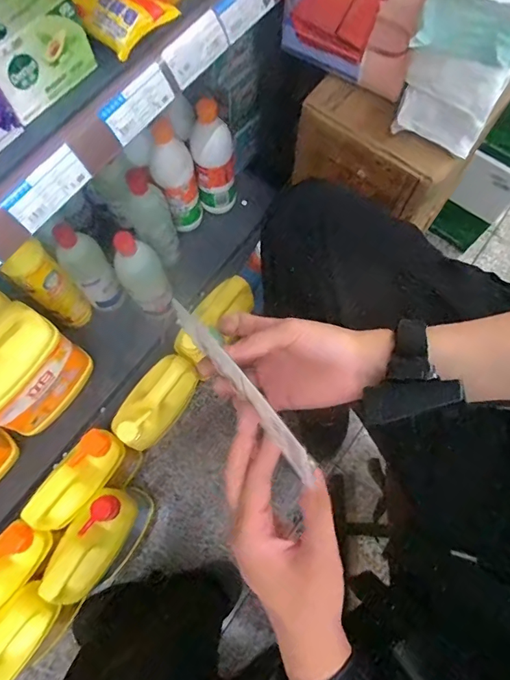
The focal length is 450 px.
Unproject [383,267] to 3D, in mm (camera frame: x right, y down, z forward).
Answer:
(219, -124, 776)

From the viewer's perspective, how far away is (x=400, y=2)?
0.497 metres

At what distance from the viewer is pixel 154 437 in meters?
0.654

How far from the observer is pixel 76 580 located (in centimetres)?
58.0

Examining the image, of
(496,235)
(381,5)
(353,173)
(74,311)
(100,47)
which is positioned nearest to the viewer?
(100,47)

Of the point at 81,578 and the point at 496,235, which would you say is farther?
the point at 496,235

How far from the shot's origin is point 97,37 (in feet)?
1.359

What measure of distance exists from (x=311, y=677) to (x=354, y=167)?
59.0 cm

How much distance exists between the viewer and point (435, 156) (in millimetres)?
593

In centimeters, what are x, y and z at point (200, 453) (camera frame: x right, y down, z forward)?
(-10.0, 20.7, 83.1)

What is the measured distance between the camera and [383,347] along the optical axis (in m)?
0.365

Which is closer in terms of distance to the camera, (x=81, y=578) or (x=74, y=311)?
(x=81, y=578)

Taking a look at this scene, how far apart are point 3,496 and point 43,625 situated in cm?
20.6

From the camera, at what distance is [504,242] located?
0.993 meters

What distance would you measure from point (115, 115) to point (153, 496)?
2.020ft

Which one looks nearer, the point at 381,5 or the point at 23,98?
the point at 23,98

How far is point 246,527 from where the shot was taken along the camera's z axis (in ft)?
1.037

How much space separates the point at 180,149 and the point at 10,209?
368 mm

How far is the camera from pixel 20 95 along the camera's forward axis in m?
0.377

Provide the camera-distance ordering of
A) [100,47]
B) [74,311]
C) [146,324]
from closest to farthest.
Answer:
[100,47], [74,311], [146,324]

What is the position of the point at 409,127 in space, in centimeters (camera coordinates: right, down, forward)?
(20.0, -27.6, 59.1)

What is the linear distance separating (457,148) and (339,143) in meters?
0.151

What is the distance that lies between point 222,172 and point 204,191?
0.187 ft
